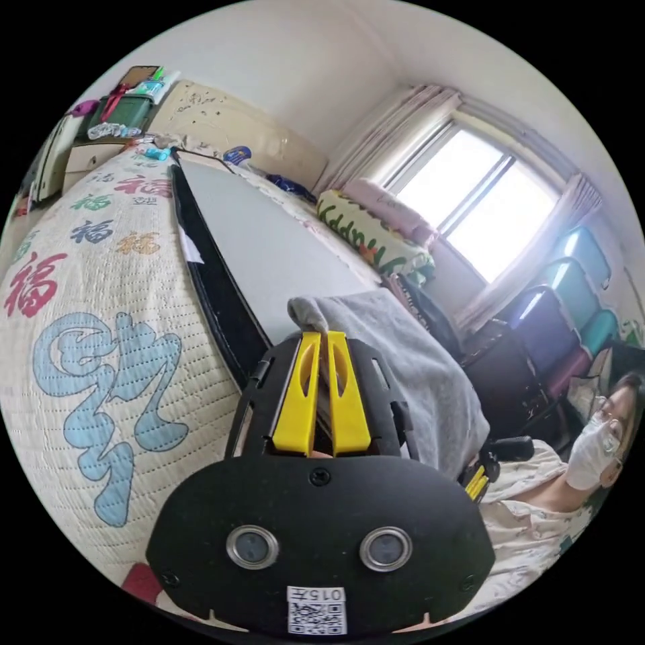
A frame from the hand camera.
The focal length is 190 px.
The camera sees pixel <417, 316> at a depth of 112 centimetres.
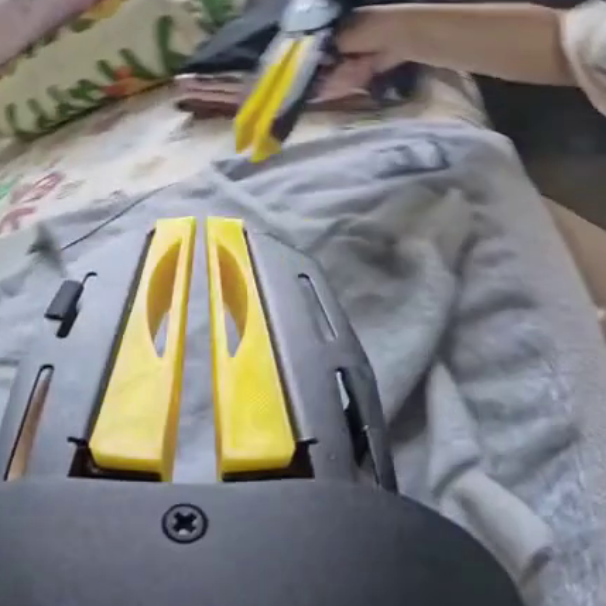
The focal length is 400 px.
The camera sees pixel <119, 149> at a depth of 115 centimetres.
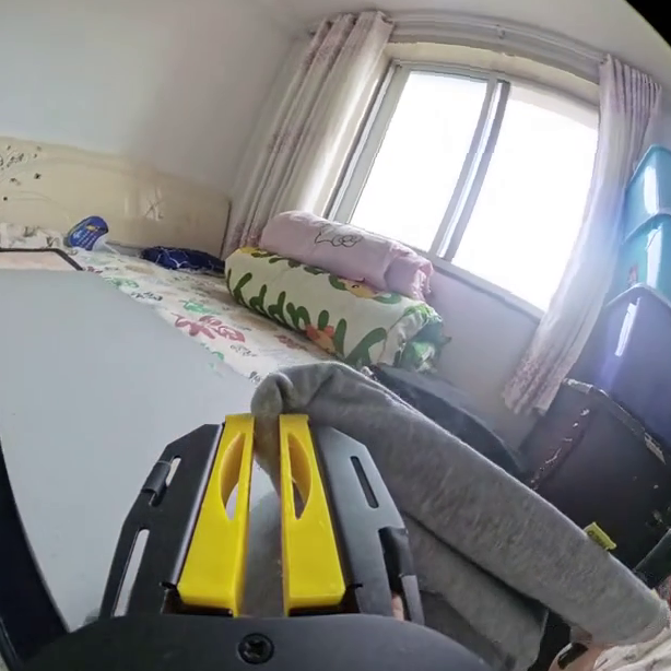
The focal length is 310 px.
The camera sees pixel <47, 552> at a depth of 20 centimetres.
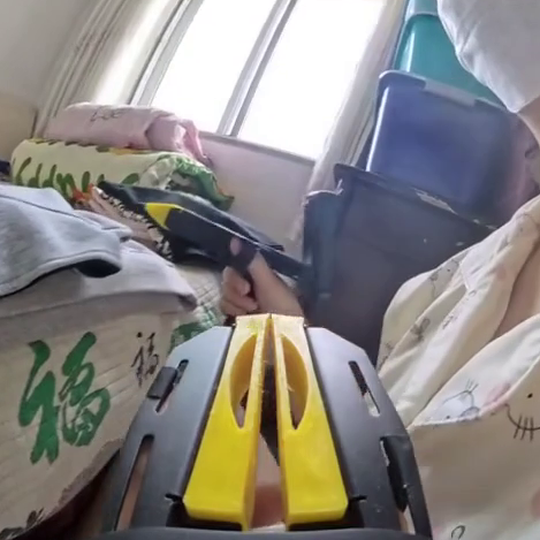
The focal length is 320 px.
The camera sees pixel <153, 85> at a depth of 326 centimetres.
